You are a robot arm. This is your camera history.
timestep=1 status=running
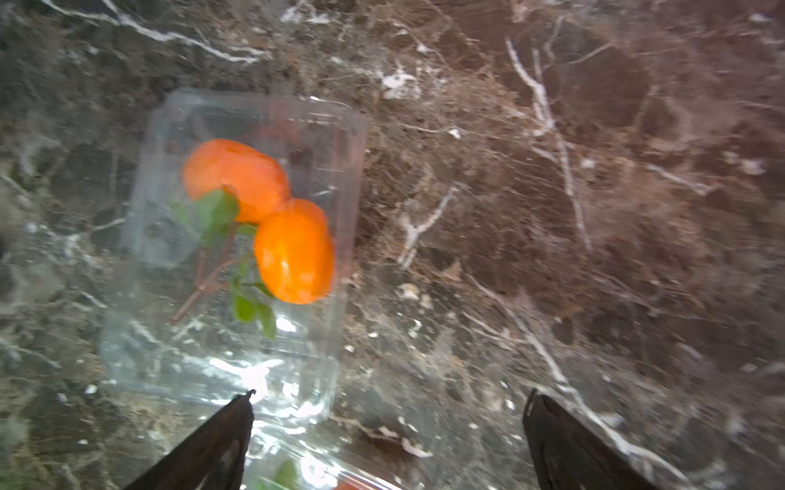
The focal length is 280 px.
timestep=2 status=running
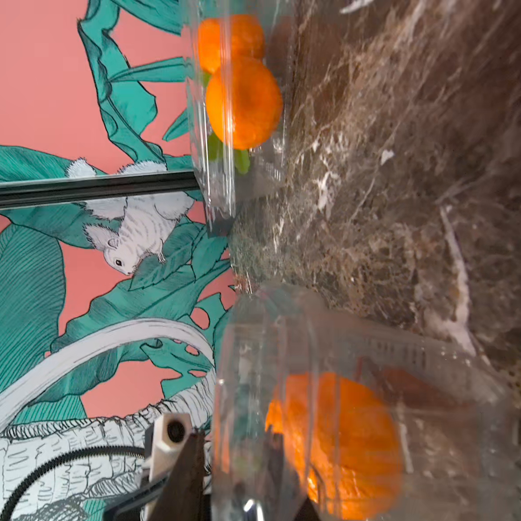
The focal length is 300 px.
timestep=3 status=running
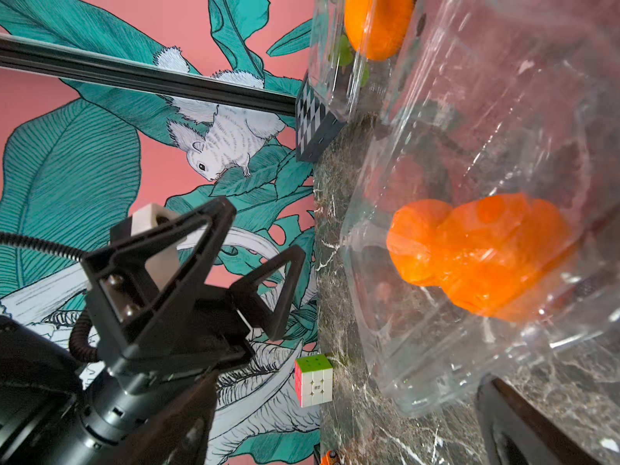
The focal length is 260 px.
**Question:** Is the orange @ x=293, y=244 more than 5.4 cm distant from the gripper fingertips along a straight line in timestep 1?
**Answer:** Yes.

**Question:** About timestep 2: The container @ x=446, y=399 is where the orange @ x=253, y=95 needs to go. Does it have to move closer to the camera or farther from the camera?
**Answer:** closer

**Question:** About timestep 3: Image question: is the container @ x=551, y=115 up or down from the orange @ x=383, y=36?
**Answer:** down

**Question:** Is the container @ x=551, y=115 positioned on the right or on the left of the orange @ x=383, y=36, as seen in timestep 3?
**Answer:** right

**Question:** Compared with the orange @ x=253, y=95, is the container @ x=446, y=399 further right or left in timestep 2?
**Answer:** right

